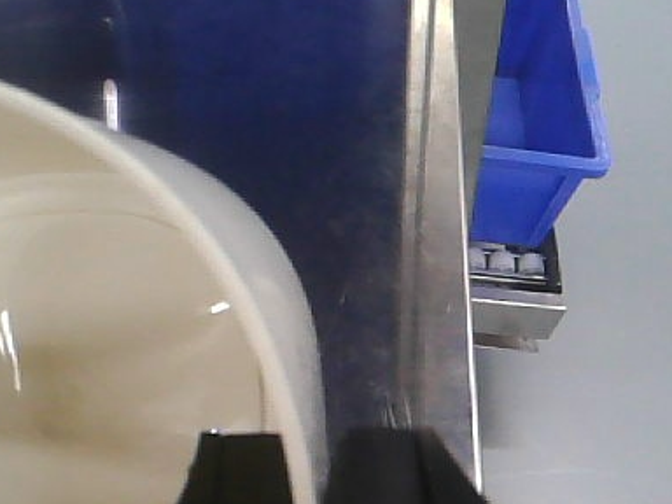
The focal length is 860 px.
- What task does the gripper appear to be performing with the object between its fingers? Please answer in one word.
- Grasping
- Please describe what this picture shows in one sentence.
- A gripper with dark fingers is positioned at the rim of a cream-white round container on a shiny dark surface with a metal edge, while a blue plastic bin is visible beyond it at the upper right.
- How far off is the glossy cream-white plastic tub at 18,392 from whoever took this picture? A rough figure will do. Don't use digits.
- one hundred eighty-four millimetres
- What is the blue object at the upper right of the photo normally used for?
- It is normally used for storing or carrying items.
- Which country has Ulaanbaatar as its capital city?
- Mongolia
